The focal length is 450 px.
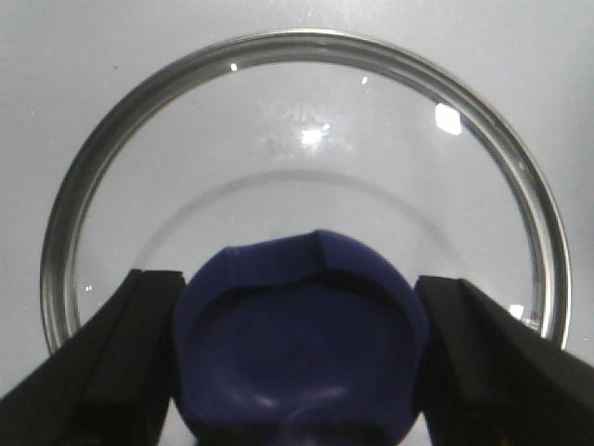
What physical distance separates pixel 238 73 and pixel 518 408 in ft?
0.568

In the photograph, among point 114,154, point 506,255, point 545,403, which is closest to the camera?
point 545,403

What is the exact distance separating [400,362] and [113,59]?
18.8 cm

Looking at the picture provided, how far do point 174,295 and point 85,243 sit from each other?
13.4 centimetres

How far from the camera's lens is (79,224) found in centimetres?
15.7

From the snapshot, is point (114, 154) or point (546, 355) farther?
point (114, 154)

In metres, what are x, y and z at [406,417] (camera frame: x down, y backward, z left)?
(0.042, -0.089, -0.021)

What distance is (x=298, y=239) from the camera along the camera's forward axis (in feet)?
0.310

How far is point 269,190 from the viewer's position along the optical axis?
0.679ft

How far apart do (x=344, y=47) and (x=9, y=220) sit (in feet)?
0.557

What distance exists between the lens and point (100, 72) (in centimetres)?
21.1

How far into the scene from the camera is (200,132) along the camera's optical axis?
208mm

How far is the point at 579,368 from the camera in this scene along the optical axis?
7.3cm

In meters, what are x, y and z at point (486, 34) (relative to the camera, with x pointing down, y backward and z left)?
(-0.075, -0.204, -0.084)

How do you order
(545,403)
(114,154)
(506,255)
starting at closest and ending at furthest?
(545,403) → (114,154) → (506,255)

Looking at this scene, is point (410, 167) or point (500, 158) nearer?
point (500, 158)

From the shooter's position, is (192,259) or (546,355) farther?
(192,259)

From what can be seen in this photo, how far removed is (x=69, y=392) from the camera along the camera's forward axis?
0.070 metres

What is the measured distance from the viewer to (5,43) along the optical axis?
214 mm

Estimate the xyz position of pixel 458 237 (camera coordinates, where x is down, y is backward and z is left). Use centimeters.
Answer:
(1.6, -20.3, -7.1)

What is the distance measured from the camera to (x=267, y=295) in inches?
3.53

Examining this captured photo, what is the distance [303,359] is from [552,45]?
0.616 ft

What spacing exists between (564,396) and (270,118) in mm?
163
